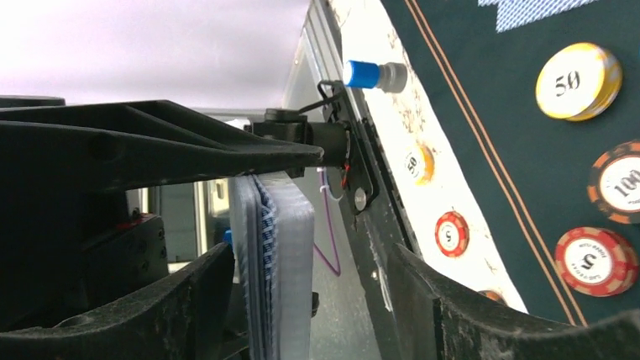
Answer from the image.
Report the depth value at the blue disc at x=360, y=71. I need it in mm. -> 370mm.
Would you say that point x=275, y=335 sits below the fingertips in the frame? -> Yes.
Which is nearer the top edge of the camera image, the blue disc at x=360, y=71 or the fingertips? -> The blue disc at x=360, y=71.
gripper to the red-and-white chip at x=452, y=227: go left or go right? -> Right.
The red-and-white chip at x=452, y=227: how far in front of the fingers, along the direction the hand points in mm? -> 113mm.
